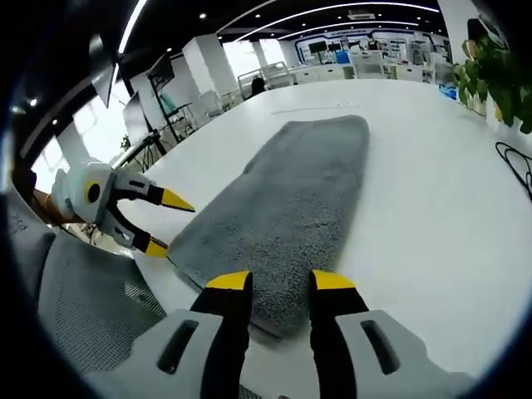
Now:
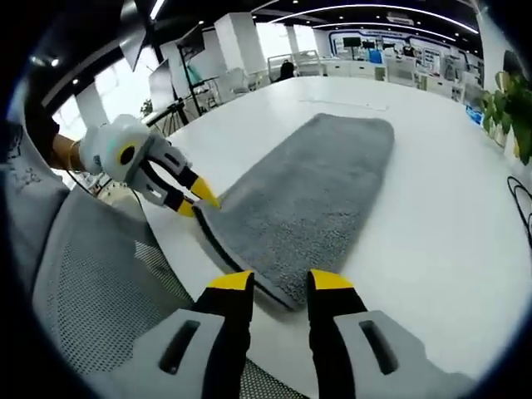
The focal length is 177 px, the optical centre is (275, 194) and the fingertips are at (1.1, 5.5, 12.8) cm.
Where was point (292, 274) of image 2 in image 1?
[271, 299]
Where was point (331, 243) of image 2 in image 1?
[309, 261]
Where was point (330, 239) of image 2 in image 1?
[308, 256]
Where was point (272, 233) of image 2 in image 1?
[247, 257]
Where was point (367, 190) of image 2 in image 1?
[346, 192]
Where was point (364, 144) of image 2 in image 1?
[338, 144]
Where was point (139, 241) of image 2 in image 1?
[126, 280]
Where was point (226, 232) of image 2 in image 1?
[202, 263]
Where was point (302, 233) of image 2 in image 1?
[278, 252]
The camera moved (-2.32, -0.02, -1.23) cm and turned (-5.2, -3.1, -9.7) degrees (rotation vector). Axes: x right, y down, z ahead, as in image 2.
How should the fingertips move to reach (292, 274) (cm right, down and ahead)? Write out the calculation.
Match in image 1: (271, 299)
Lens distortion: too large to triangulate
Depth ≈ 13.6 cm
Right of the camera ≈ 1.5 cm
Down from the camera ≈ 6.7 cm
From the fingertips = (right, down, depth) - fingertips = (1.5, 6.7, 13.6) - (1.1, 5.5, 12.8) = (0.4, 1.2, 0.8) cm
Between the fingers? maybe
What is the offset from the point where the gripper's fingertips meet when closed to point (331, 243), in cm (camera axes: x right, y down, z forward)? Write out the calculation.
Match in image 1: (309, 261)
Lens distortion: too large to triangulate
Depth ≈ 15.3 cm
Right of the camera ≈ 5.2 cm
Down from the camera ≈ 4.6 cm
From the fingertips = (right, down, depth) - fingertips = (5.2, 4.6, 15.3) - (1.1, 5.5, 12.8) = (4.1, -0.9, 2.5) cm
Between the fingers? no
